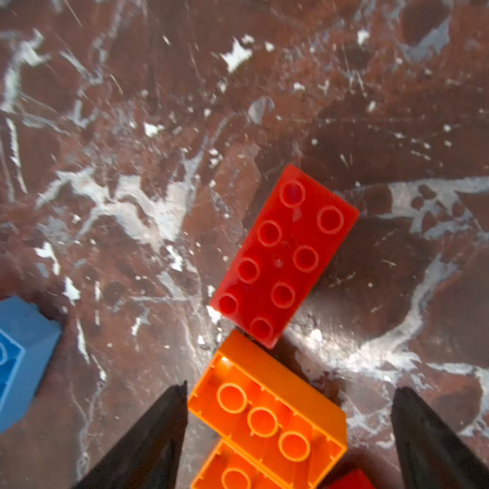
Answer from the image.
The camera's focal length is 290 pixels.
Camera-to-orange brick at <275, 418> range?
A) 10 inches B) 5 inches
B

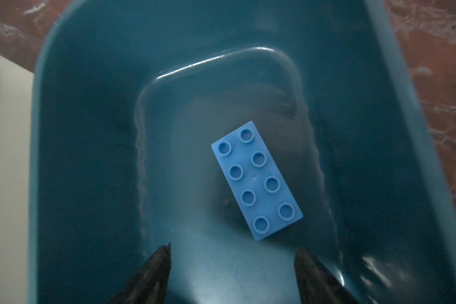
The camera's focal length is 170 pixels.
Camera-to-blue brick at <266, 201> range? No need to be exact.
4 inches

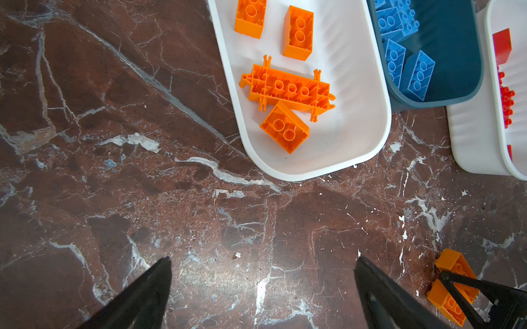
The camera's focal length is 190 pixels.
Camera-to-orange lego at <304, 94> range?
A) 33 inches B) 63 inches C) 9 inches D) 17 inches
C

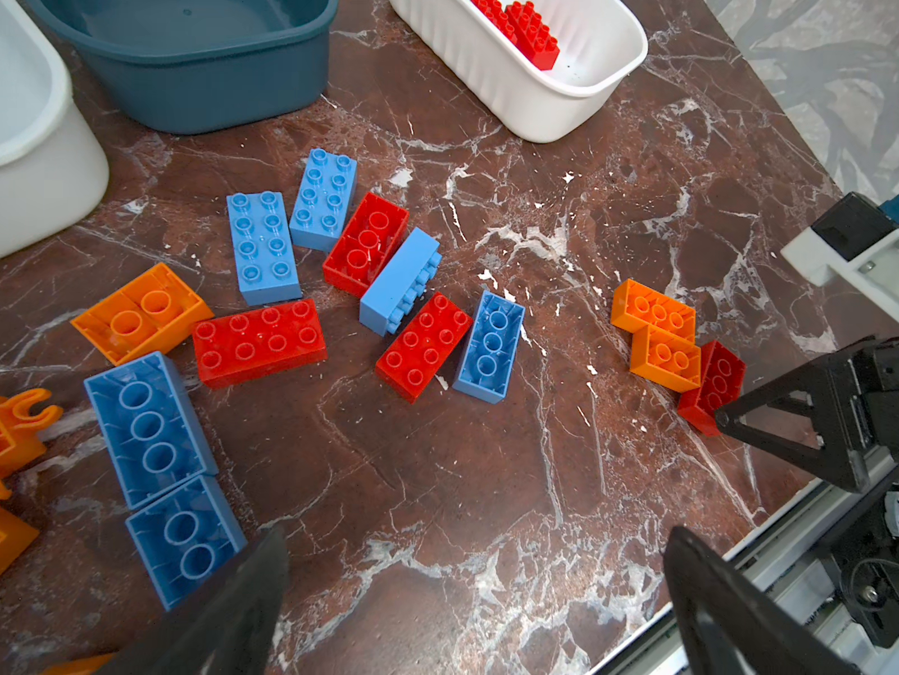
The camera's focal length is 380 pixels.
Camera-to-blue brick at <159, 451> range?
A) 16 inches B) 7 inches C) 34 inches
B

